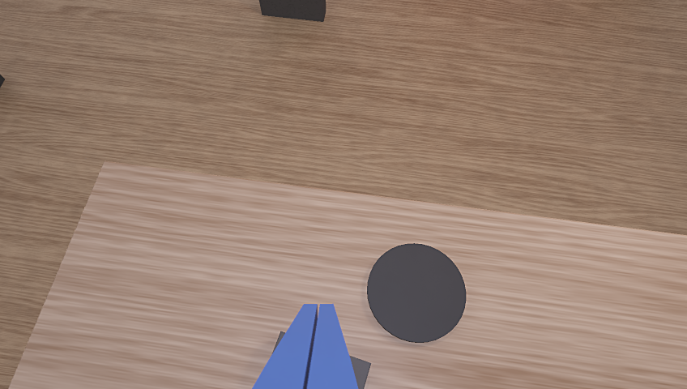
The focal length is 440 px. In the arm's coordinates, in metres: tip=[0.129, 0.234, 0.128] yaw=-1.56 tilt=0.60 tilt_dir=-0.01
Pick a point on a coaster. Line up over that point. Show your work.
Coaster: pixel (416, 292)
Going straight down, the gripper lands at: (331, 359)
Gap right in the image ≈ 0.075 m
Gap up in the image ≈ 0.054 m
Image right, in the arm's axes = (cos(yaw), sin(yaw)) = (cos(-1.56), sin(-1.56)) = (0.011, -1.000)
Image up, in the arm's axes = (-sin(yaw), cos(yaw)) = (1.000, 0.011)
Move = gap right × image right + gap up × image up = 0.075 × (0.011, -1.000) + 0.054 × (1.000, 0.011) = (0.055, -0.074) m
New position = tip + move = (0.129, 0.234) + (0.055, -0.074) = (0.184, 0.160) m
Distance to move = √(0.055² + (-0.074)²) = 0.092 m
Already lined up (within 0.02 m)? 0.092 ≥ 0.02, so no
